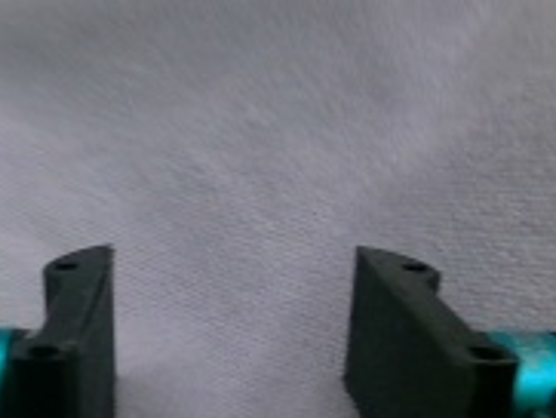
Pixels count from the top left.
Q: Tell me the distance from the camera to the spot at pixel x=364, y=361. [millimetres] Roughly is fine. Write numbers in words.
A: One hundred one millimetres.
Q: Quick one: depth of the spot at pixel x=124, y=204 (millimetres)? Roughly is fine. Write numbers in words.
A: One hundred fifty millimetres.
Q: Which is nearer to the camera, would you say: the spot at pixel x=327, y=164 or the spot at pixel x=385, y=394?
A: The spot at pixel x=385, y=394.
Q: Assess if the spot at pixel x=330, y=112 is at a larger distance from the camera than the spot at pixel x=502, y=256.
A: Yes.
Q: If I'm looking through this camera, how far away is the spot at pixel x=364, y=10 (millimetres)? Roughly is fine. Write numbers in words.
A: One hundred ninety-four millimetres.
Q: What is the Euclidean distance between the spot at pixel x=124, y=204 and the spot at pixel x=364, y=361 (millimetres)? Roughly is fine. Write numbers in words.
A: Seventy-two millimetres.
